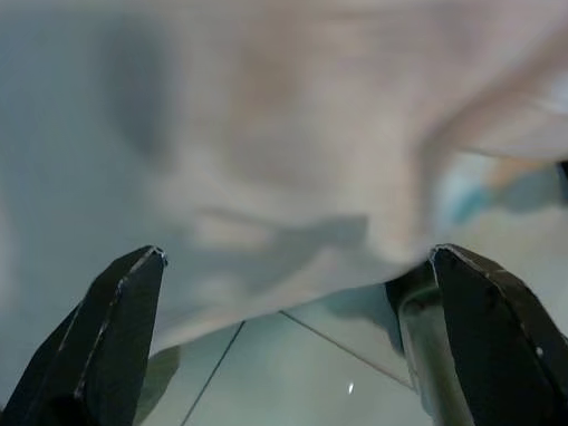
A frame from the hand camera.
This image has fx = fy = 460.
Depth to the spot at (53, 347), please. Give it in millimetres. 72
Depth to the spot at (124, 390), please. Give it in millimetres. 82
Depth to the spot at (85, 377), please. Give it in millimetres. 68
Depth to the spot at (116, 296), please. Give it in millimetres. 81
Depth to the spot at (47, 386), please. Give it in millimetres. 66
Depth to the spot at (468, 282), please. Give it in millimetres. 96
